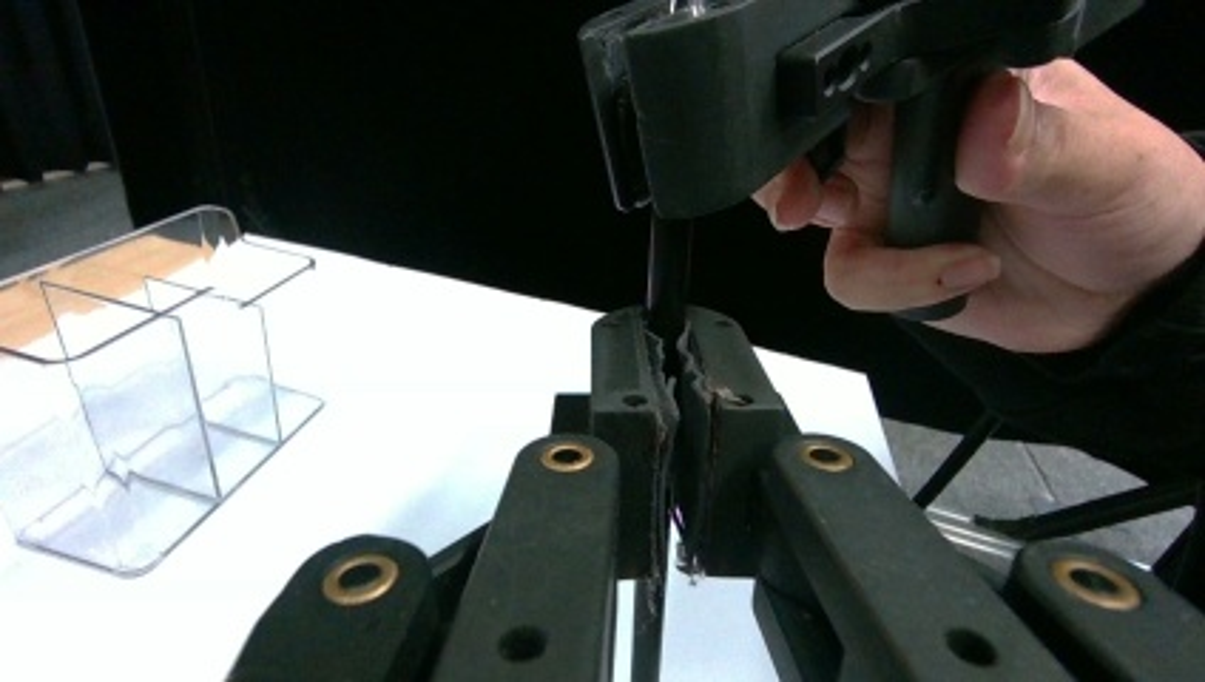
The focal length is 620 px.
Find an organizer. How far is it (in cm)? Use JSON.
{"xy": [149, 413], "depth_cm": 22.5}
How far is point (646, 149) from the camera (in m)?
0.076
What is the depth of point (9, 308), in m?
0.219
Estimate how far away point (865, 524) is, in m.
0.061
